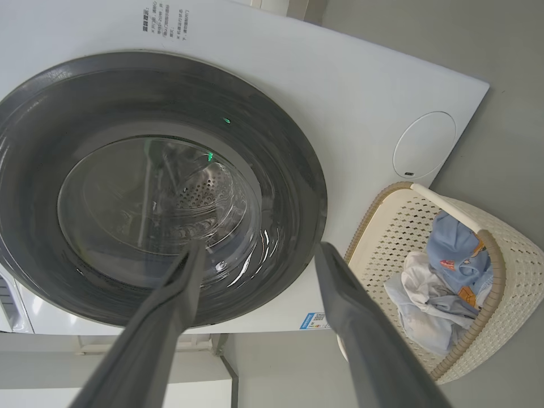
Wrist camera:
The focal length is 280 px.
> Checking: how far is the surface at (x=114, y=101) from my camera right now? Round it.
about 0.29 m
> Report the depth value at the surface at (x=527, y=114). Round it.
about 0.38 m
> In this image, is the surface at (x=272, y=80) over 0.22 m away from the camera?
yes
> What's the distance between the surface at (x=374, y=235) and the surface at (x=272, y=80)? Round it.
about 0.30 m
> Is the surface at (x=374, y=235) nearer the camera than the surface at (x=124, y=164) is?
no
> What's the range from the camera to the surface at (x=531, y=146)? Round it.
about 0.37 m
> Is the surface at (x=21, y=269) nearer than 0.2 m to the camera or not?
no
